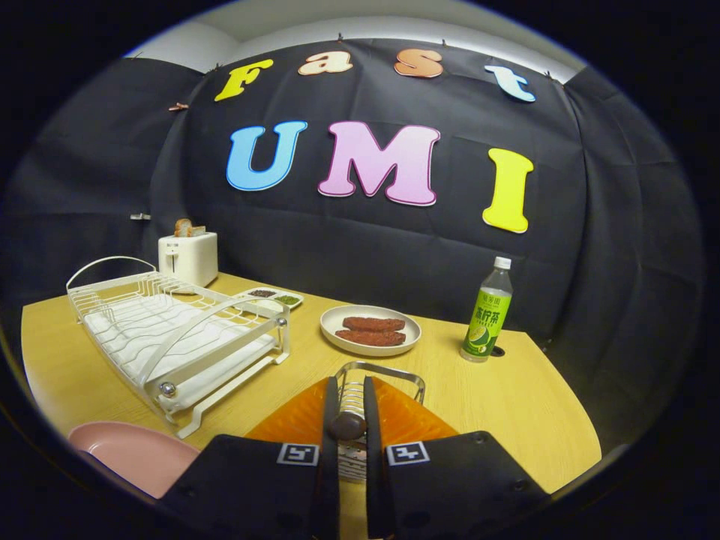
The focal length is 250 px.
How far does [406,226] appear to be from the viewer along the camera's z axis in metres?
0.667

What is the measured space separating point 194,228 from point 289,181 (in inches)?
12.96

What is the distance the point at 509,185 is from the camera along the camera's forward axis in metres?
0.605

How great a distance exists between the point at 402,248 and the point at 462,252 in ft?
0.573

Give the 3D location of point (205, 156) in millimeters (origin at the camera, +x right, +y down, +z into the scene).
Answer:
(-607, -528, 732)

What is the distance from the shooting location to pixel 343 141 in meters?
0.646

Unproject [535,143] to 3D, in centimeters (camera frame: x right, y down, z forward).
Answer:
(59.7, -50.0, 55.7)

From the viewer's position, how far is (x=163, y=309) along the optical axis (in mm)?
393

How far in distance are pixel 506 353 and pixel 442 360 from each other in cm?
16.3

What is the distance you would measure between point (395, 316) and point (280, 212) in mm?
492

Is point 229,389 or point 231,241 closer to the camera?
point 229,389

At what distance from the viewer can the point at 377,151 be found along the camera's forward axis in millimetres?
638

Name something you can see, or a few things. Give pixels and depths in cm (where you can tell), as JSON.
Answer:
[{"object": "pink plate", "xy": [130, 450]}, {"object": "white dish rack", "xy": [175, 337]}, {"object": "green drink bottle", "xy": [488, 315], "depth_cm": 37.1}, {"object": "small tray", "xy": [274, 294]}, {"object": "table", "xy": [482, 405], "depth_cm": 25.8}, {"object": "spoon", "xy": [347, 425], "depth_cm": 8.0}]

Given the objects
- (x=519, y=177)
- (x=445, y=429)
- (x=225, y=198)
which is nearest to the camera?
(x=445, y=429)

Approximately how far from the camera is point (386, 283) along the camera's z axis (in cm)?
69.8

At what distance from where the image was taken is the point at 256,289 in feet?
2.001

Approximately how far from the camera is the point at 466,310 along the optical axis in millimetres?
678

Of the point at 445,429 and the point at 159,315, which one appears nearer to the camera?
the point at 445,429
